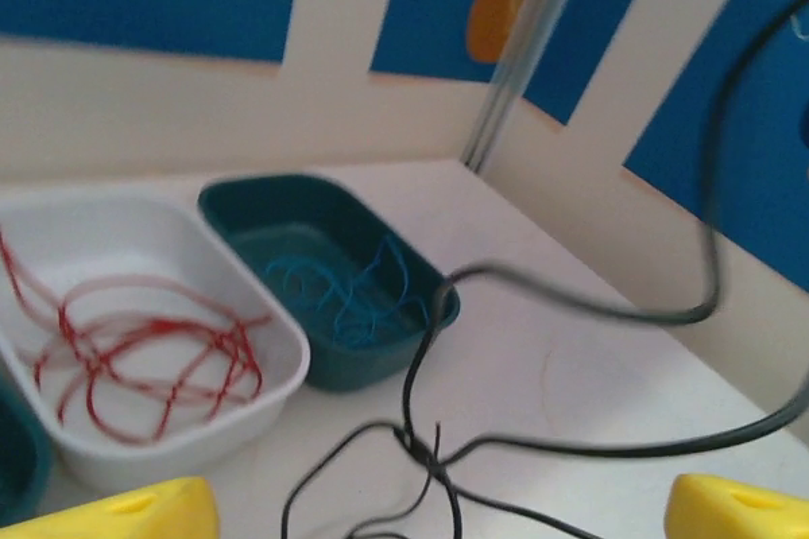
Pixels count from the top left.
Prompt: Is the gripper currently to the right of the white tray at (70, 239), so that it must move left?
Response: yes

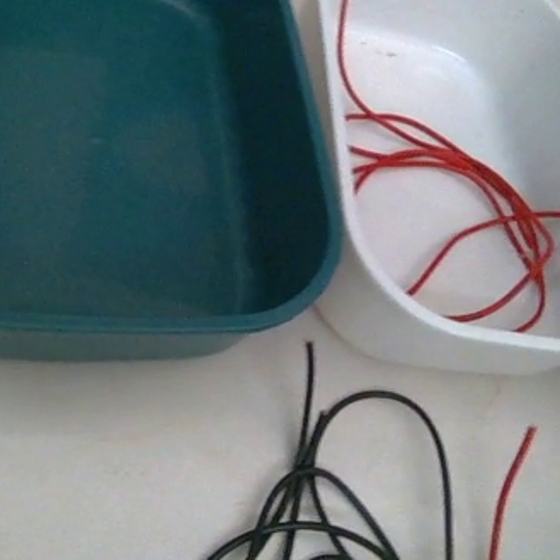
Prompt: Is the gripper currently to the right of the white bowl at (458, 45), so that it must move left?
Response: no

